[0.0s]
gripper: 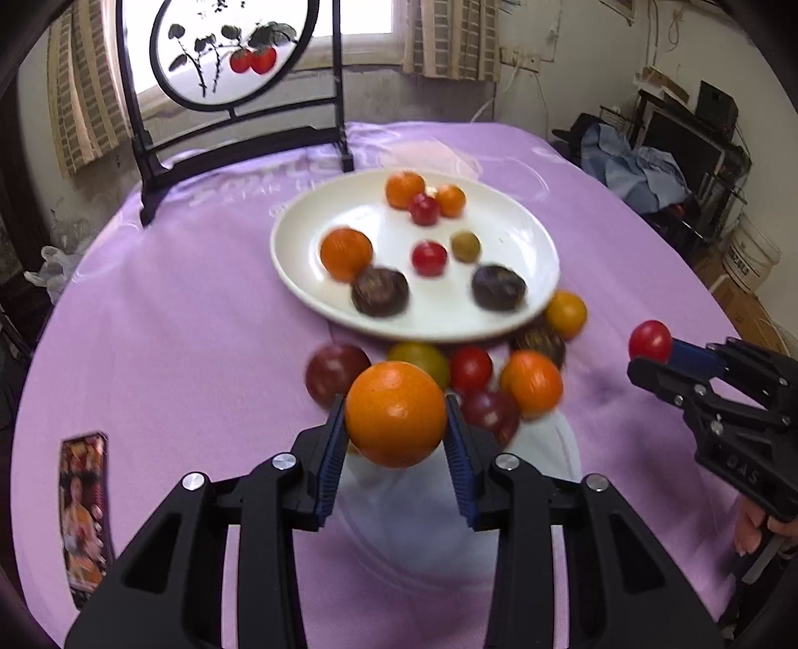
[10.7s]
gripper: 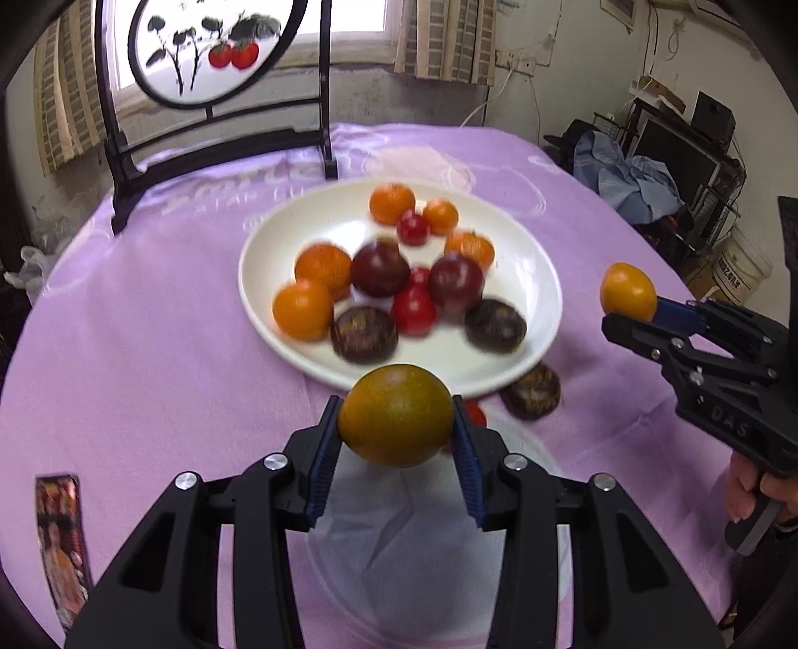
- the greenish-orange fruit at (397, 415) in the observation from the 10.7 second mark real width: 4 centimeters.
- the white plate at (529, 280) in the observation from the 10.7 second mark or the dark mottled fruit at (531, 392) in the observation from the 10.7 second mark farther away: The white plate.
